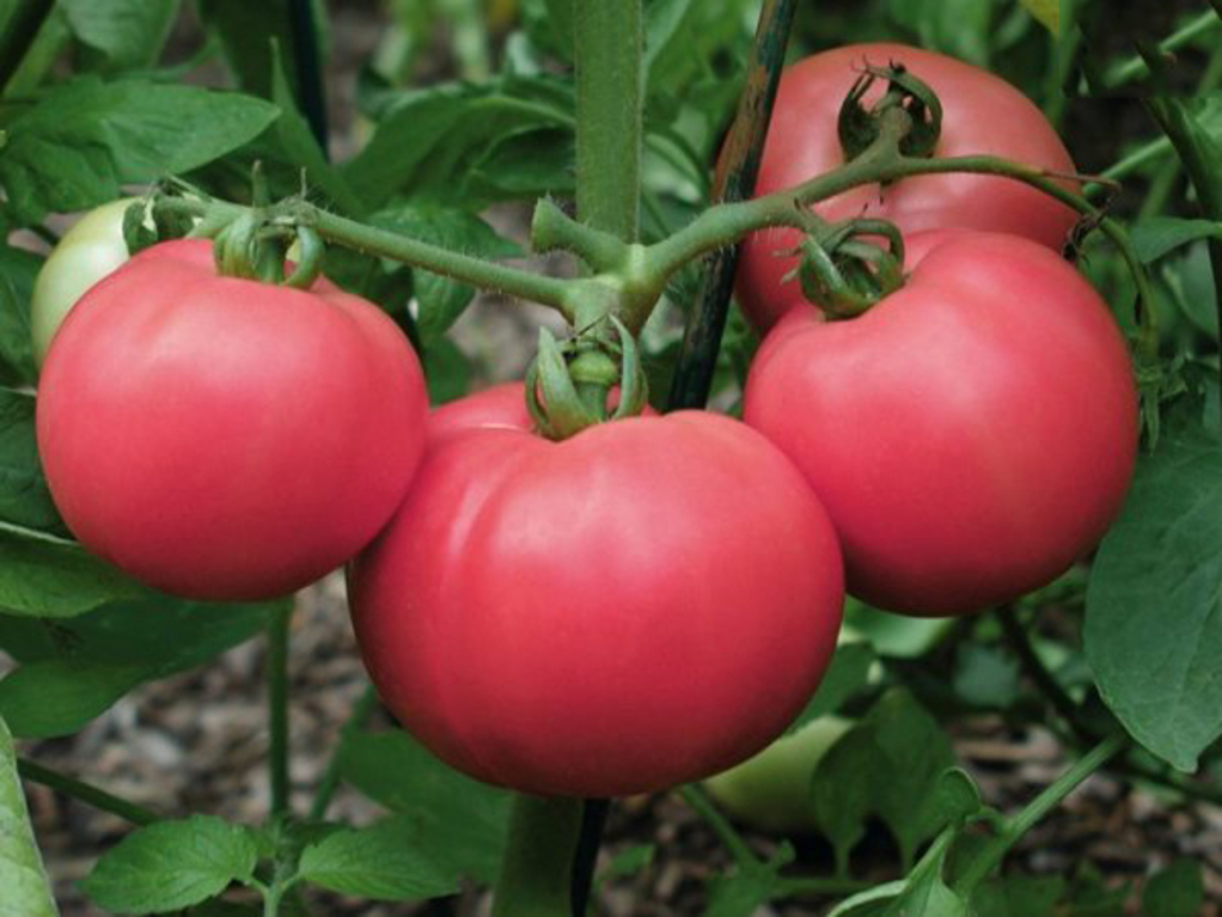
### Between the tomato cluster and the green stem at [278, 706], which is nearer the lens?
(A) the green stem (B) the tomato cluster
B

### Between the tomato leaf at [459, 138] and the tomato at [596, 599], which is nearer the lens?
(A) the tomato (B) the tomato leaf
A

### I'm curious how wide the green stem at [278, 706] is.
0.005 m.

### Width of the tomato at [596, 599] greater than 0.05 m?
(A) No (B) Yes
B

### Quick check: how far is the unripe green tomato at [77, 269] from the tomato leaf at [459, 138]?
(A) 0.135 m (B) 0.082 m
A

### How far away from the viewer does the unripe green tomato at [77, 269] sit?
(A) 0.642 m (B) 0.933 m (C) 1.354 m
A

